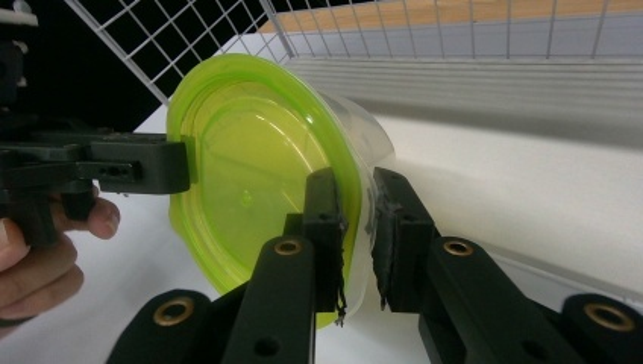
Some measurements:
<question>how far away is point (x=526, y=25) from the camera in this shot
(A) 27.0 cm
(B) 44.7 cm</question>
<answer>A</answer>
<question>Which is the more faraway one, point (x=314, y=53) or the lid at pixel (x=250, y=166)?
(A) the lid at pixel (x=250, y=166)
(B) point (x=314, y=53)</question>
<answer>B</answer>
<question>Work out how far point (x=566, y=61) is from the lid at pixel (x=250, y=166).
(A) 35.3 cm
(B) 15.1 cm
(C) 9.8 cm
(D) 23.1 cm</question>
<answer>D</answer>
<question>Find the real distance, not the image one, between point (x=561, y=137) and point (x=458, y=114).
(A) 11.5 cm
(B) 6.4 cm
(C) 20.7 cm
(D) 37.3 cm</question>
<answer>B</answer>
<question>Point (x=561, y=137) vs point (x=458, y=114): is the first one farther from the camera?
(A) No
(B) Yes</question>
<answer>A</answer>
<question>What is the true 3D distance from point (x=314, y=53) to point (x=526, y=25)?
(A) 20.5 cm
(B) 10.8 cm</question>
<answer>A</answer>
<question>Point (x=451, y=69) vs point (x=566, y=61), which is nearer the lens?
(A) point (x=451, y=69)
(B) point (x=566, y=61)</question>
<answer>B</answer>
